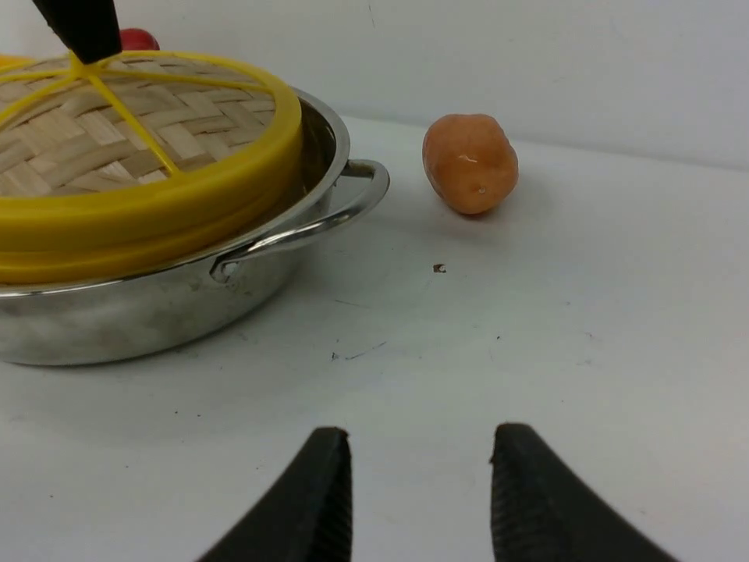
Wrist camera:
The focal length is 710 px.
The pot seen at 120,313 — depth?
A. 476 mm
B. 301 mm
B.
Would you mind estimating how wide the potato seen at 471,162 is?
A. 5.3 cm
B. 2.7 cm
A.
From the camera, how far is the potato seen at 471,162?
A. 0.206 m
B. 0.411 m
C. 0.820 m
B.
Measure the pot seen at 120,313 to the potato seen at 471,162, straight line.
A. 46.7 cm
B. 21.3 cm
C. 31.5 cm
B.
